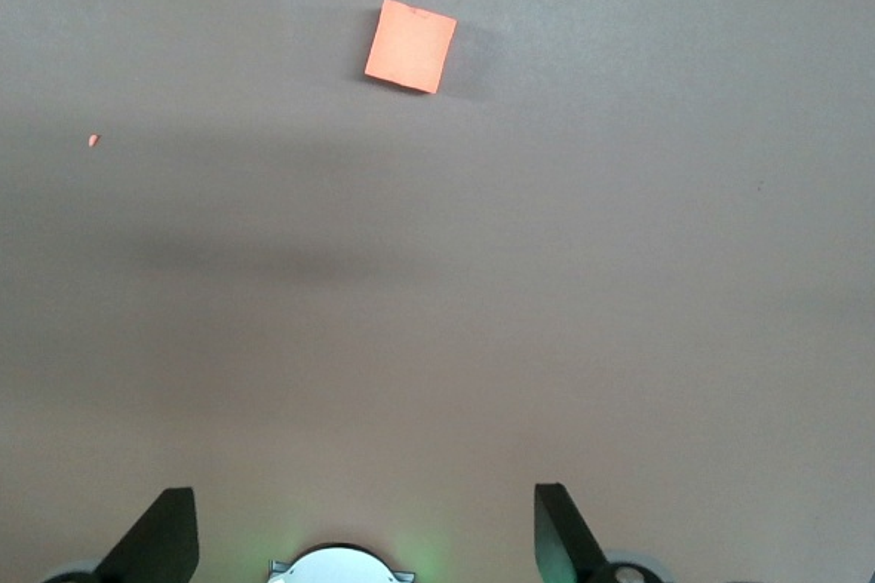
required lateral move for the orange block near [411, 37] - right
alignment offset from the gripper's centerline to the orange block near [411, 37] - 0.8 inches to the right, then 8.9 inches up
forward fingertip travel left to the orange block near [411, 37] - 13.2 inches
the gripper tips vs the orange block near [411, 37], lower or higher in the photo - lower
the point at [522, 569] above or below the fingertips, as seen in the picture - below
